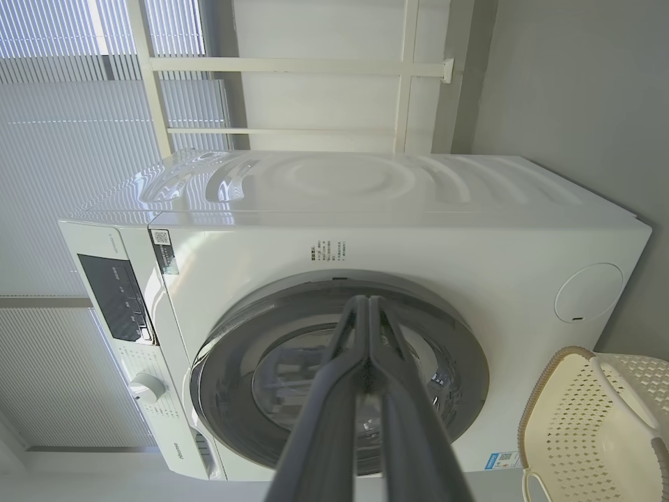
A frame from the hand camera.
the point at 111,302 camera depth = 48 cm
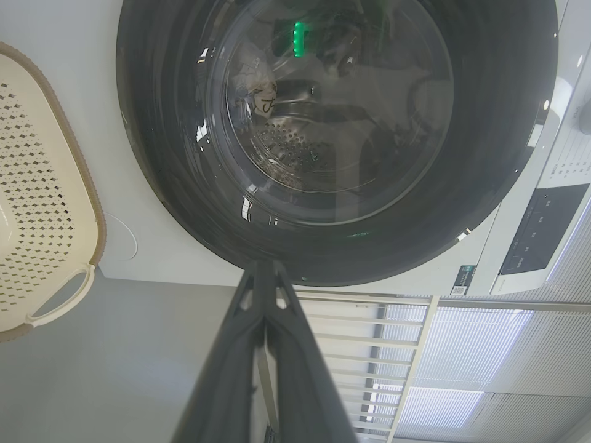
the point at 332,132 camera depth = 41 cm
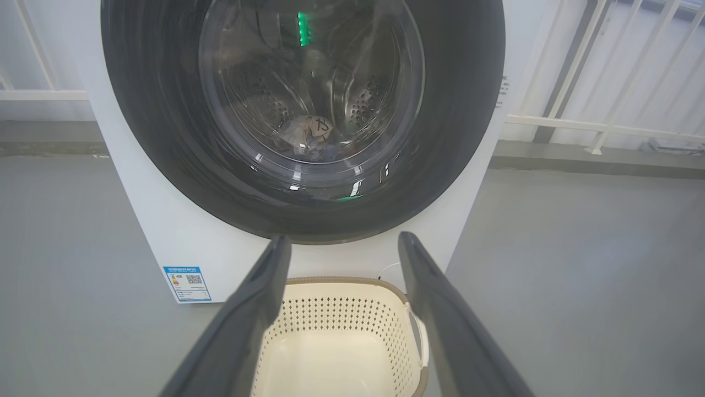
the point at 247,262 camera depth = 51 cm
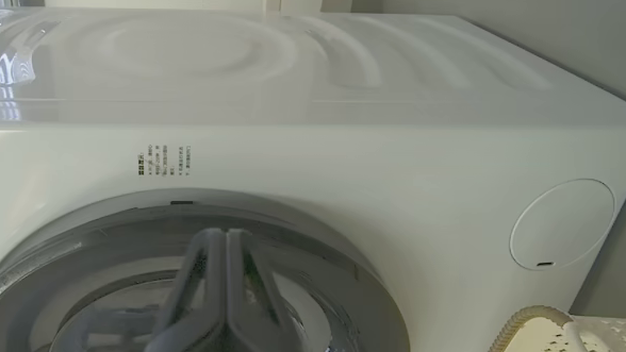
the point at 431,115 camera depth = 47 cm
